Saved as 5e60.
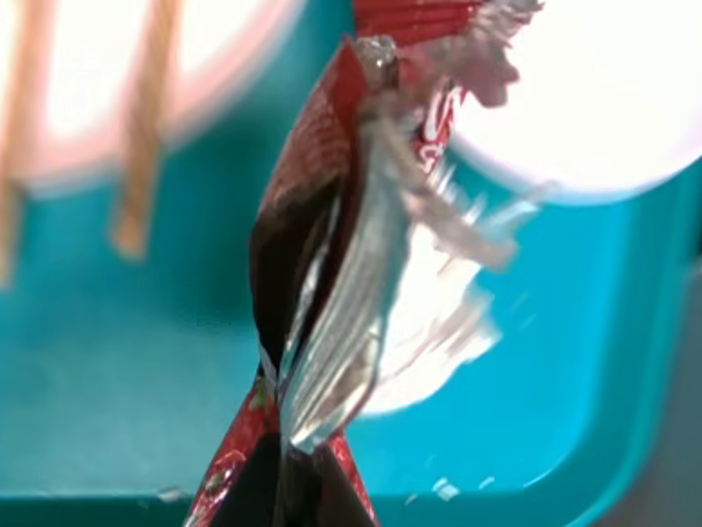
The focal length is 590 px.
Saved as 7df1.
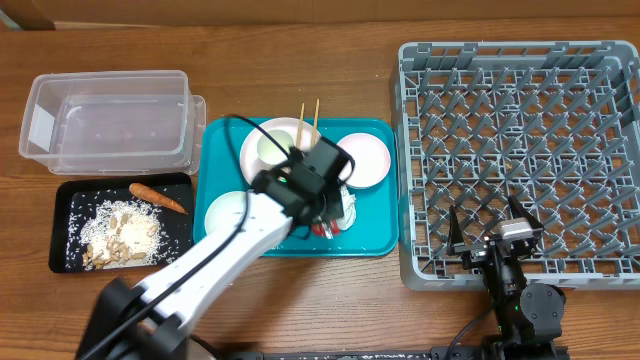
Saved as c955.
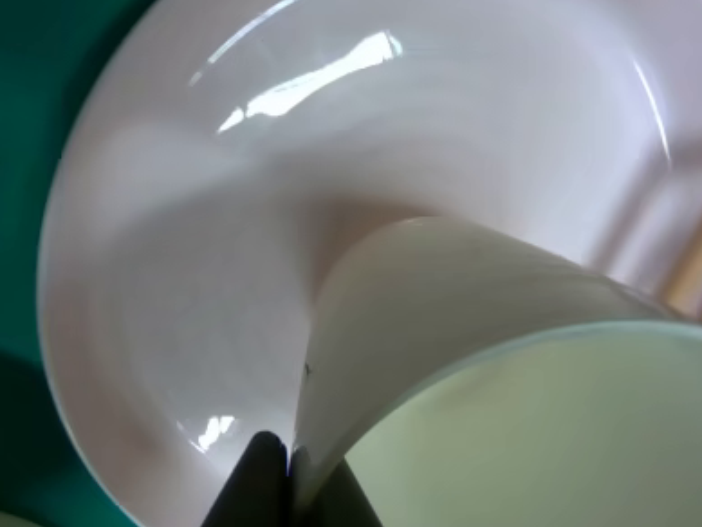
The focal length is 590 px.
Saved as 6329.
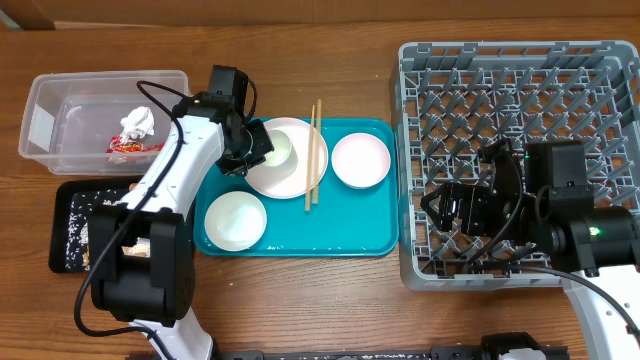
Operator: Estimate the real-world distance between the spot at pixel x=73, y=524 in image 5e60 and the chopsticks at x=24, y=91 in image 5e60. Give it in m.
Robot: A string stretched from the spot at pixel x=73, y=524 in image 5e60 to the chopsticks at x=24, y=91 in image 5e60 would measure 0.132 m.
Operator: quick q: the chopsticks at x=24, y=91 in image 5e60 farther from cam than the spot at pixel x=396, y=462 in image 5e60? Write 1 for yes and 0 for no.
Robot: 0
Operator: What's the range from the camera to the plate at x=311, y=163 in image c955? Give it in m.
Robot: The distance between the lens and the plate at x=311, y=163 in image c955 is 0.145 m.
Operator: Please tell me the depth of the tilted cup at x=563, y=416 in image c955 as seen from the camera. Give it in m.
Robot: The z-distance from the camera to the tilted cup at x=563, y=416 in image c955 is 0.136 m.
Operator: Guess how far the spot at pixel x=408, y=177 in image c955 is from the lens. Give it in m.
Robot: From the lens, the spot at pixel x=408, y=177 in image c955 is about 0.155 m away.
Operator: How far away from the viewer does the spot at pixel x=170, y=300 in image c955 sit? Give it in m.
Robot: The image puts the spot at pixel x=170, y=300 in image c955 at a depth of 0.144 m.
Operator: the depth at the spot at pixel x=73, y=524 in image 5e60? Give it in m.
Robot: The spot at pixel x=73, y=524 in image 5e60 lies at roughly 0.177 m from the camera.
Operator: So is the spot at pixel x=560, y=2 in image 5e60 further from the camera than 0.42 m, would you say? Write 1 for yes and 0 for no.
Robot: 0
